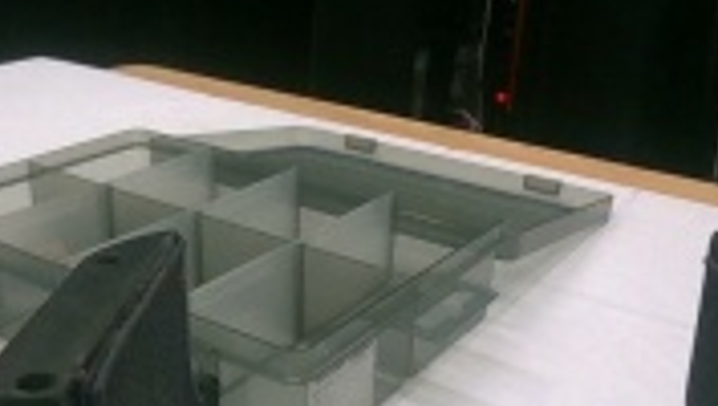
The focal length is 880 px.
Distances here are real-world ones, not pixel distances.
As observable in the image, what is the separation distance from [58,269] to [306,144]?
28.9 cm

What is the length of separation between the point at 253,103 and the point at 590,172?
27.1 cm

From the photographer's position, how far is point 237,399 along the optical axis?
0.824ft

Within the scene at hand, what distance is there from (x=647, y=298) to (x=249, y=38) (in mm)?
1363

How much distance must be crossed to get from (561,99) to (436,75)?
1.484 feet

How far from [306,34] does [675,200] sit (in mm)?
1160

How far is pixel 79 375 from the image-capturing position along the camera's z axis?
7.2cm

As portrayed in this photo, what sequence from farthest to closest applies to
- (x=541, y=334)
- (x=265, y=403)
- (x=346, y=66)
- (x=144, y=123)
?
1. (x=346, y=66)
2. (x=144, y=123)
3. (x=541, y=334)
4. (x=265, y=403)

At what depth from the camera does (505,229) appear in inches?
13.16

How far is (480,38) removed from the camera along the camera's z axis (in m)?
2.114

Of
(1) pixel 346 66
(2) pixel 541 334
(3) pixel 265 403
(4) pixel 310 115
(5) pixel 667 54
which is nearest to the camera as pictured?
(3) pixel 265 403

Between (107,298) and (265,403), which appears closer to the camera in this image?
(107,298)

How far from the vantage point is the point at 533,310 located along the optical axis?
0.353m

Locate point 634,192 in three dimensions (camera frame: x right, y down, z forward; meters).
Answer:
(0.155, -0.005, 0.493)

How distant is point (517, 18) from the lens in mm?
2082

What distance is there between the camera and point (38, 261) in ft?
0.933

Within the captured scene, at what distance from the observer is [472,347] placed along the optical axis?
323 mm

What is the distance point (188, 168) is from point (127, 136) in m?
0.050

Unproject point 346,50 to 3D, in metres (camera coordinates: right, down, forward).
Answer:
(-0.021, -0.276, 1.641)

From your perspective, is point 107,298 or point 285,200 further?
point 285,200

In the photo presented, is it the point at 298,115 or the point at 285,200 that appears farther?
the point at 298,115

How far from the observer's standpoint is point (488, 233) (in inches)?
12.53

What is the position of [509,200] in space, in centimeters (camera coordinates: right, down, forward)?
(7.8, -0.1, 45.7)
